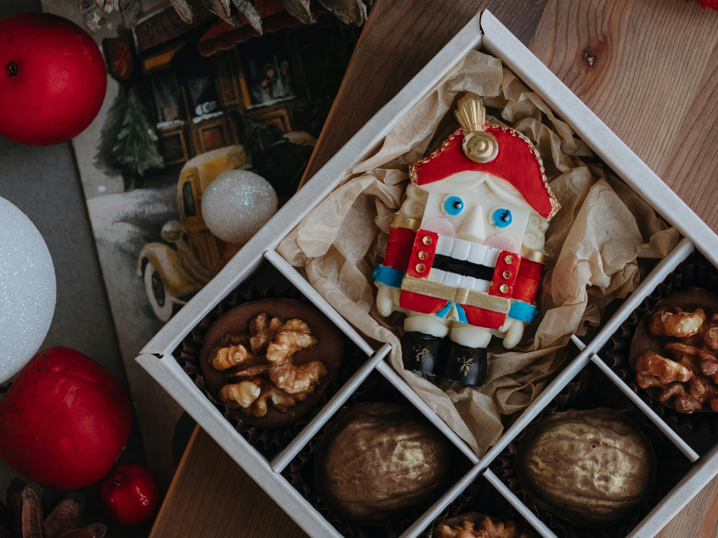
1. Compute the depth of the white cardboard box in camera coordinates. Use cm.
29.2 centimeters
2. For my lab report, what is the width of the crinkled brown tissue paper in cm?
11.2 centimeters
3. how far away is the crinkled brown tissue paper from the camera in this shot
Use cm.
30.6 centimeters
